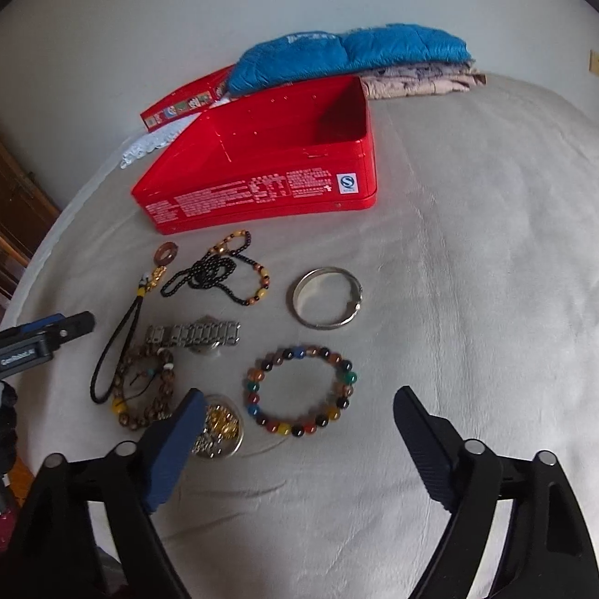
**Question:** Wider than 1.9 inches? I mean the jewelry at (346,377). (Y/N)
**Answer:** Y

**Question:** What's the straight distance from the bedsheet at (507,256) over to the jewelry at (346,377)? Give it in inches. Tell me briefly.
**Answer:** About 6.2 inches, straight-line.

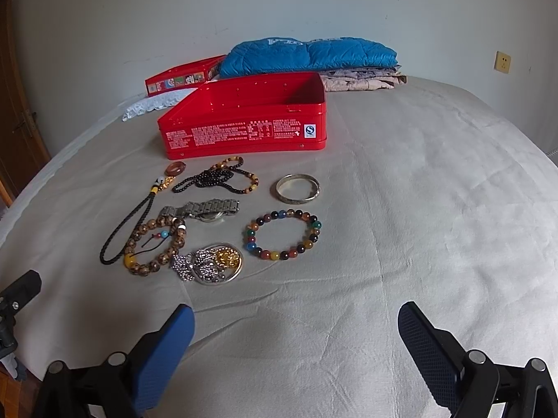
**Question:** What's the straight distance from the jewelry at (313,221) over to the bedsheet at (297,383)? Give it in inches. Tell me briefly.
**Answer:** About 5.7 inches, straight-line.

